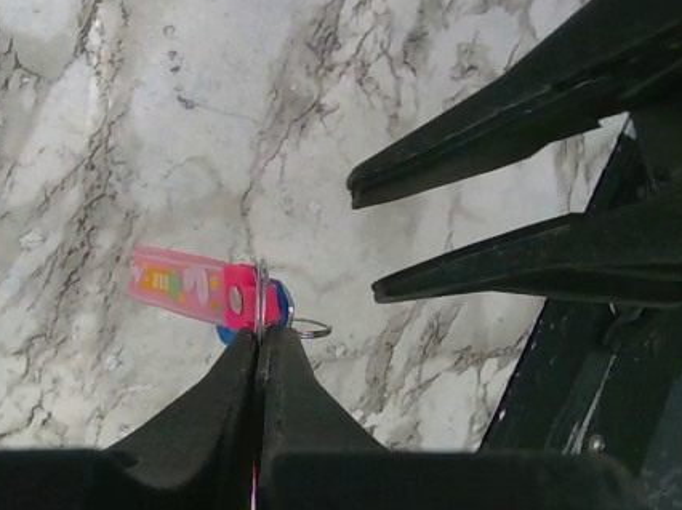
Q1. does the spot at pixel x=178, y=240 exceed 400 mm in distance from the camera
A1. nope

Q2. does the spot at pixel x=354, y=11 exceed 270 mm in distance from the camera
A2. yep

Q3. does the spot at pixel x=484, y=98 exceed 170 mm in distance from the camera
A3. nope

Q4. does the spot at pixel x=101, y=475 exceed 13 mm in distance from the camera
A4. yep

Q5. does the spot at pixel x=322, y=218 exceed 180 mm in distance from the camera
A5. yep

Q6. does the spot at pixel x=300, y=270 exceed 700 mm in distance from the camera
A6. nope

